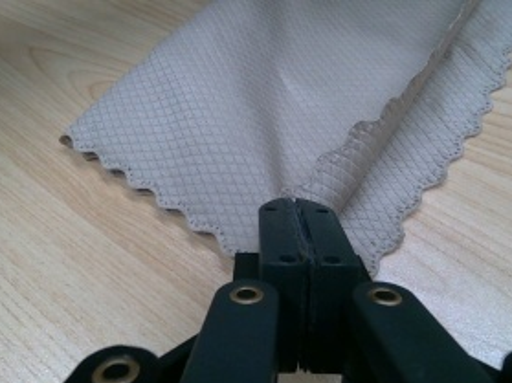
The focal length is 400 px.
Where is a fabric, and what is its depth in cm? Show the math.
Pixel: (307, 99)
Endpoints: (65, 136), (465, 136)
Size in pixels = 465 − 65 = 400 px
Real size ≈ 14.2 cm
Distance = focal length × real size / size in pixels = 400 × 14.2 / 400 = 14.2 cm
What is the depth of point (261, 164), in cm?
11.4
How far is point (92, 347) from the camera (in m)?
0.108
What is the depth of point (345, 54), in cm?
16.7
